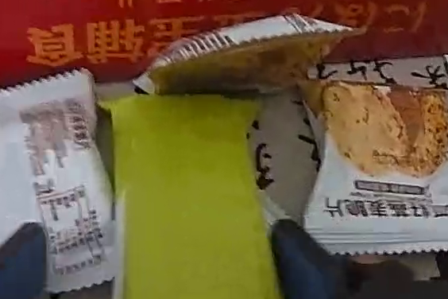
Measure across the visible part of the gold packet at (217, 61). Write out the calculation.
Actual size ≈ 5.9 cm
Edge pixels: (141, 74), (337, 43)
Size in pixels = √((337 - 141)² + (74 - 43)²) = 198 px
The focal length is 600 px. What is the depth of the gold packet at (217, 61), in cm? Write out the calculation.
Depth = focal length × actual size / size in pixels = 600 × 5.9 / 198 = 17.9 cm
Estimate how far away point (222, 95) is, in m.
0.194
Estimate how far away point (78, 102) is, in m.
0.203
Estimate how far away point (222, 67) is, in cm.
17.8
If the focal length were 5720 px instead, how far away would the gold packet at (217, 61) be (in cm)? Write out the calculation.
Depth = focal length × actual size / size in pixels = 5720 × 5.9 / 198 = 170.4 cm
